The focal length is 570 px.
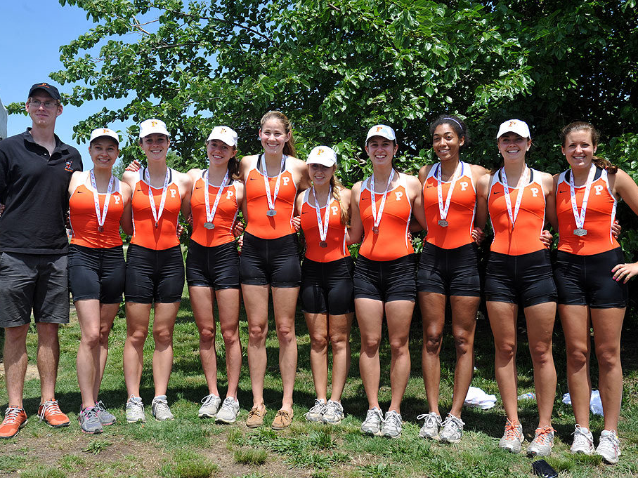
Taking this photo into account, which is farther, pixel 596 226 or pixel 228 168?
pixel 228 168

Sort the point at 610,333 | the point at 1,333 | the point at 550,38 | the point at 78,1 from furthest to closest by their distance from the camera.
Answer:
1. the point at 78,1
2. the point at 1,333
3. the point at 550,38
4. the point at 610,333

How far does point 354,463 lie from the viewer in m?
4.07

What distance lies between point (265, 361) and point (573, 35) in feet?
15.2

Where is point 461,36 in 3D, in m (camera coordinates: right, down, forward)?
(1.53, -2.18, 6.11)

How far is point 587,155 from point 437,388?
2.17 metres

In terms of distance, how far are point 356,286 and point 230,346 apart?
1.26 meters

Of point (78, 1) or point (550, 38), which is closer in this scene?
point (550, 38)

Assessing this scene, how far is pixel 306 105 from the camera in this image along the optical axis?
7678 millimetres

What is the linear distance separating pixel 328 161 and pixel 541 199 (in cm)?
169

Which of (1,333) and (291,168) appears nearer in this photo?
(291,168)

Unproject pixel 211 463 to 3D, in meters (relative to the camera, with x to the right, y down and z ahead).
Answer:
(-0.76, 1.59, 3.99)

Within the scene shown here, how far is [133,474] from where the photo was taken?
3.84 m

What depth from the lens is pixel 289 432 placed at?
459cm

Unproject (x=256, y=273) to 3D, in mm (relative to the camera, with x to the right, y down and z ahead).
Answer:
(-536, 294, 4813)

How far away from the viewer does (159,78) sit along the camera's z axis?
10332 millimetres

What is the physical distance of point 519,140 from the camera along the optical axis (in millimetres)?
4418

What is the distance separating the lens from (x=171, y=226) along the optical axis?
4853 millimetres

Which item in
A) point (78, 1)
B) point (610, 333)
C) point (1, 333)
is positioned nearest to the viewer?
point (610, 333)

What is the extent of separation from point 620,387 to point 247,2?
8920mm

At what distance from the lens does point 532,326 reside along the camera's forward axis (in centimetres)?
437

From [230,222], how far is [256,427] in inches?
69.0

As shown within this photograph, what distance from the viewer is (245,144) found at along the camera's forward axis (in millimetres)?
8945
